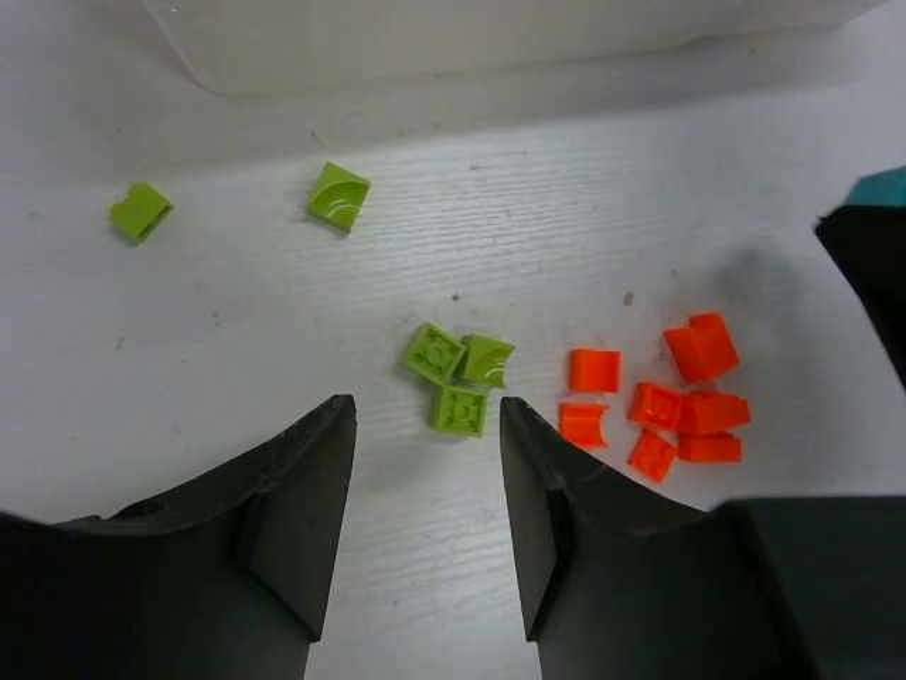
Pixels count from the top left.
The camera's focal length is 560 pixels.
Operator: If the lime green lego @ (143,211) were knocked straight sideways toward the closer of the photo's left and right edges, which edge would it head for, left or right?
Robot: left
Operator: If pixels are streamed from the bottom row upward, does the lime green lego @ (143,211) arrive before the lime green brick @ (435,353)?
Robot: no
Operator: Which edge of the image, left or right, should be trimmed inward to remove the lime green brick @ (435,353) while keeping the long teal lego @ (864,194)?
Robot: left
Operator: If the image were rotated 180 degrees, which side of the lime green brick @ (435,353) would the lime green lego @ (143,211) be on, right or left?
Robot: right
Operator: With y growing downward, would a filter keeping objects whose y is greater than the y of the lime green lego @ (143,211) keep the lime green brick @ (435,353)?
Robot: yes
